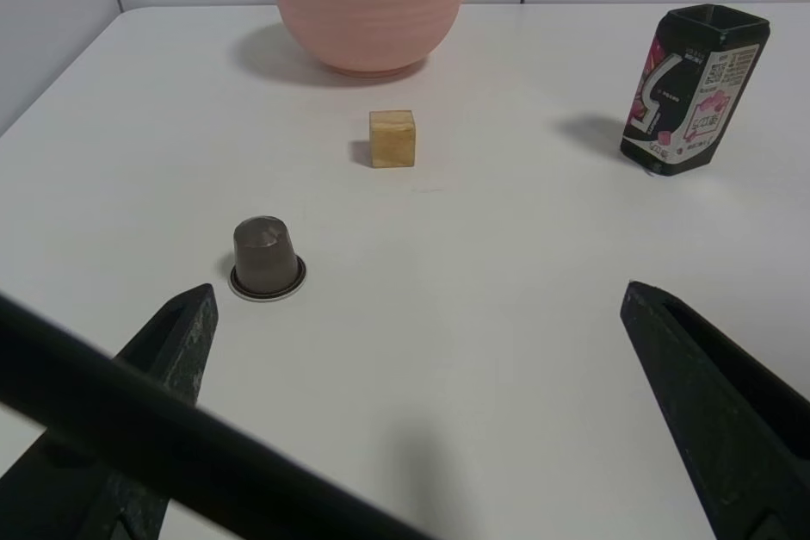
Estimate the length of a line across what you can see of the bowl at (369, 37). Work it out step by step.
Real size ~ 10.6 cm
Edge pixels: (294, 38), (443, 38)
Apparent size = 443 - 294 = 149 px
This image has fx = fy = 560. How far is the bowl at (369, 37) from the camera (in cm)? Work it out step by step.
Distance = focal length * real size / apparent size = 560 * 10.6 / 149 = 39.8 cm
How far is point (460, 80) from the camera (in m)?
0.417
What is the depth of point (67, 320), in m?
0.242
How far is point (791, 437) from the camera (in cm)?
8.2
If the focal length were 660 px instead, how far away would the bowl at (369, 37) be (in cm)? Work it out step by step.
Distance = focal length * real size / apparent size = 660 * 10.6 / 149 = 47.0 cm
